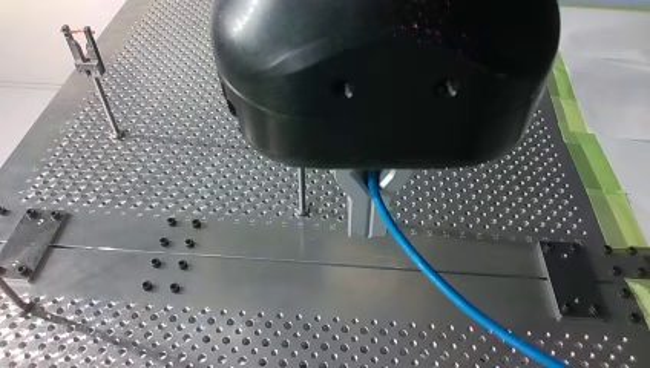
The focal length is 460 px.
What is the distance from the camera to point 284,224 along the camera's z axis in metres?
0.577

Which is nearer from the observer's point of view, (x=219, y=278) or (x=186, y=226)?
(x=219, y=278)

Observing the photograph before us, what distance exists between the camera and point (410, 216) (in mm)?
592

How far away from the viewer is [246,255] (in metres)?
0.545

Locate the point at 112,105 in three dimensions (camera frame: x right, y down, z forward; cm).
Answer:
(-33.8, -14.5, 72.6)

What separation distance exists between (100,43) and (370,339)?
72.1cm

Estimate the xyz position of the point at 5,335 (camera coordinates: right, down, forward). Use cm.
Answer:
(-32.9, 13.8, 47.1)

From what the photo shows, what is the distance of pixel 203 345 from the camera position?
0.470 m

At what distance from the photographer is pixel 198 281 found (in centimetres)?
51.9

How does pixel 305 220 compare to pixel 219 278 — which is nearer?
pixel 219 278

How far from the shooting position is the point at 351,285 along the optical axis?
0.522 meters

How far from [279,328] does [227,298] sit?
0.224ft

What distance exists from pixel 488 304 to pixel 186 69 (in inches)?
23.88

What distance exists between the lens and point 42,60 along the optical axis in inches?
32.58

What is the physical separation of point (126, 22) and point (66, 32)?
367mm

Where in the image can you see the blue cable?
(426,269)

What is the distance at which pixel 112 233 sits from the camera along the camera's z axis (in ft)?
1.841

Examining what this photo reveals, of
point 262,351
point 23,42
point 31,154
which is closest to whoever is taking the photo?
point 262,351
